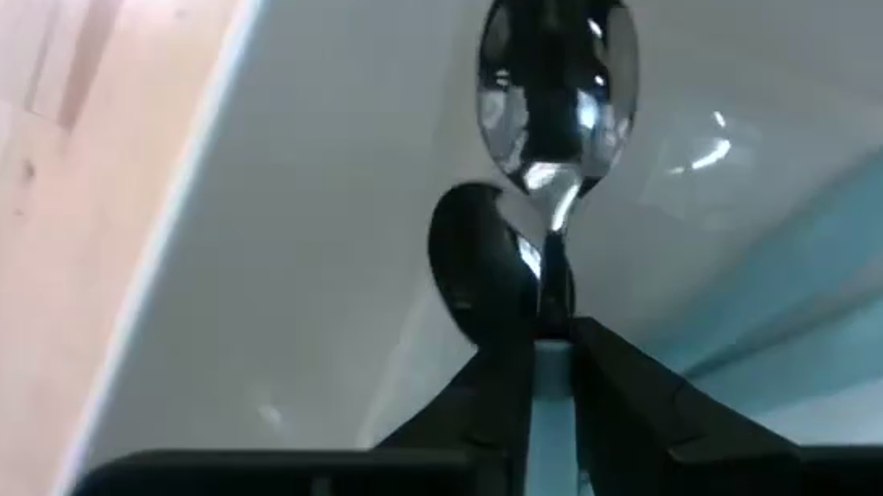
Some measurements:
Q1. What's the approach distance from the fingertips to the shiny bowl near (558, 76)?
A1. 0.6 cm

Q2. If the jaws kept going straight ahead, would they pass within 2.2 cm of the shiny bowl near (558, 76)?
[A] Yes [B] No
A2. B

